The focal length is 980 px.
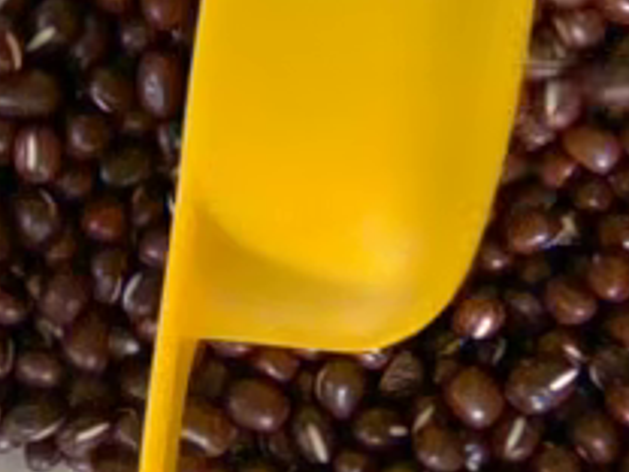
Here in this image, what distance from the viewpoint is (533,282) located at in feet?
0.412

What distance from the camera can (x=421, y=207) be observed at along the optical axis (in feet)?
0.349

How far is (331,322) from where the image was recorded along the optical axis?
0.106 meters

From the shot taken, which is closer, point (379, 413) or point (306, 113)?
point (306, 113)

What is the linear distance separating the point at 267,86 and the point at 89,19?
0.098ft

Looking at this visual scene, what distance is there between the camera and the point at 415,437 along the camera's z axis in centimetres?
12.7

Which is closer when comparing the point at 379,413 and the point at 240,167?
the point at 240,167

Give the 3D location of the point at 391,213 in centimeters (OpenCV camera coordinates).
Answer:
(0.8, -0.2, 10.6)

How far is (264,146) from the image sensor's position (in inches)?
4.00

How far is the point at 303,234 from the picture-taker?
4.09 inches

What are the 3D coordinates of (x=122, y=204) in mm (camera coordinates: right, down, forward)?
(-24, -4, 121)

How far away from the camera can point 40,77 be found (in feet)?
0.379

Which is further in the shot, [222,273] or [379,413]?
[379,413]

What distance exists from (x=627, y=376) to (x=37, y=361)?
7.3 centimetres

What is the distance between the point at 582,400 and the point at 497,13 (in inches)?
1.96

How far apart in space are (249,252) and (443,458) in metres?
0.041

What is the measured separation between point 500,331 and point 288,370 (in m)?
0.026

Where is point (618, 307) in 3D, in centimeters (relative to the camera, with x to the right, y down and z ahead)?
(3.6, 0.9, 12.6)

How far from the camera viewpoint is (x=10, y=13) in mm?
114

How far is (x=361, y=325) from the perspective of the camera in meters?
0.107
